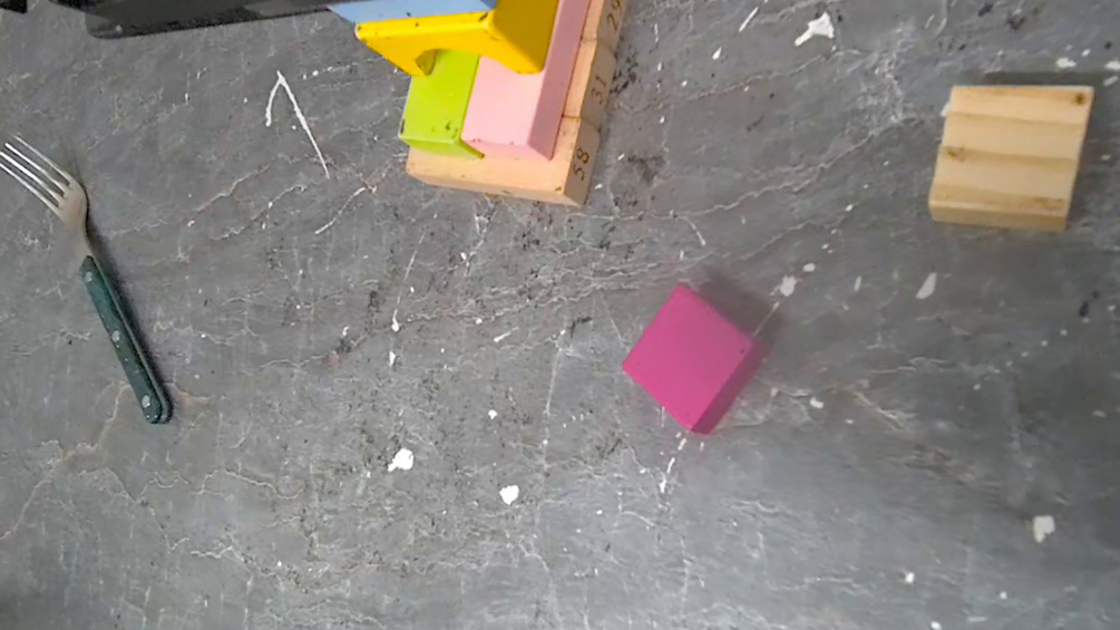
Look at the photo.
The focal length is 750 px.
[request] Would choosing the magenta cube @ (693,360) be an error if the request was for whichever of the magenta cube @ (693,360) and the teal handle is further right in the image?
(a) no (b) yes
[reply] (a) no
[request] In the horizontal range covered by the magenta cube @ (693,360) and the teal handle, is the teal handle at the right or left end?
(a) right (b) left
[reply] (b) left
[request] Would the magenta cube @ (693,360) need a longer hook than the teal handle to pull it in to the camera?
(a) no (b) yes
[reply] (a) no
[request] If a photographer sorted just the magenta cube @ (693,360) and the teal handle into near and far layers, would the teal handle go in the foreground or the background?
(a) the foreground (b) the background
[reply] (b) the background
